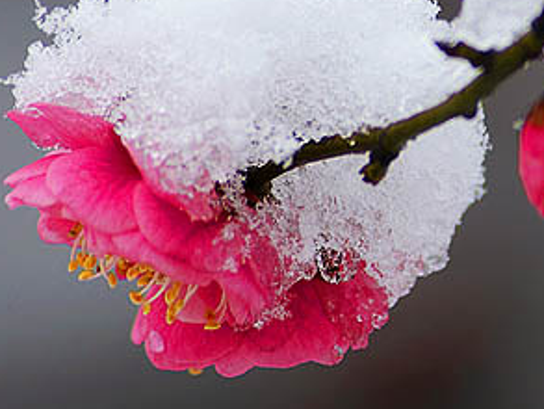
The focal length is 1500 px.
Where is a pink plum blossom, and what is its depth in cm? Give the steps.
Location: (182, 257)
Opposite edges: (8, 116), (342, 354)
Apparent size = sqrt((342 - 8)^2 + (354 - 116)^2) = 410 px
True size: about 2.8 cm
Distance from the camera = focal length * true size / apparent size = 1500 * 2.8 / 410 = 10.2 cm
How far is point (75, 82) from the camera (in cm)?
10.5
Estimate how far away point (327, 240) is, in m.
0.107
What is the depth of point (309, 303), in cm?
10.7
